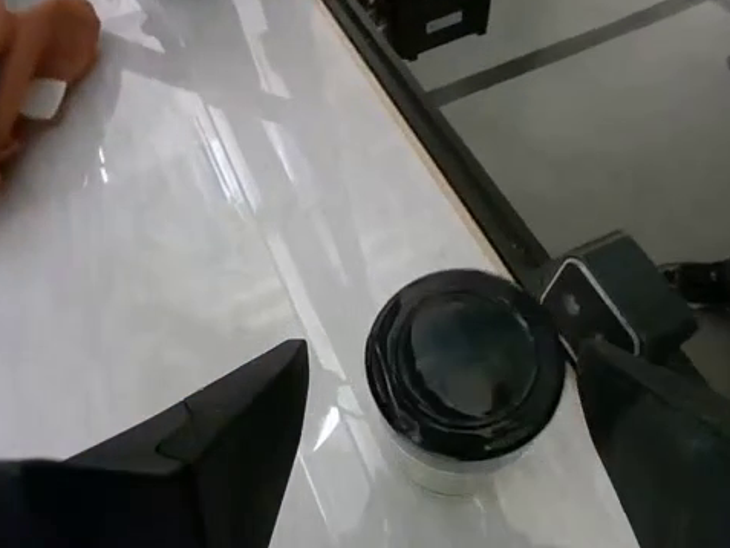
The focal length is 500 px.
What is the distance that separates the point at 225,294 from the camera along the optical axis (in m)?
0.244

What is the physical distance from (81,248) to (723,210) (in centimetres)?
131.1

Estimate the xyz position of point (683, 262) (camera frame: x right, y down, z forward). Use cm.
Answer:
(69.7, -2.5, 103.1)

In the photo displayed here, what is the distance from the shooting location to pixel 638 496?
0.263 ft

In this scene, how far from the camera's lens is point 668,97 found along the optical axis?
4.230 ft

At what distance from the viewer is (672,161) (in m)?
1.190

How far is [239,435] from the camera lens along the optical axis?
7.1cm

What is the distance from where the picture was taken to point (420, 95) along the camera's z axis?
30.1cm

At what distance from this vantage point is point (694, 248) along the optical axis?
1.072 meters

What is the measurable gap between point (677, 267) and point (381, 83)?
965 millimetres

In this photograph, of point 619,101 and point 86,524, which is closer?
point 86,524

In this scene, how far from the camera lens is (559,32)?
4.740 ft

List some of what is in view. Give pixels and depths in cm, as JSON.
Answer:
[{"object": "black-topped jar", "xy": [464, 366], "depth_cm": 11.1}]

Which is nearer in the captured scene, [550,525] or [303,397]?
[303,397]

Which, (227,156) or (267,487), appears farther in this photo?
(227,156)

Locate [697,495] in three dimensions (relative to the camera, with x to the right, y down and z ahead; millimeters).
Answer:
(47, 32, 67)

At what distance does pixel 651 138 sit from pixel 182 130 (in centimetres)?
128.6

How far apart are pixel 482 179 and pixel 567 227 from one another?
3.157 feet
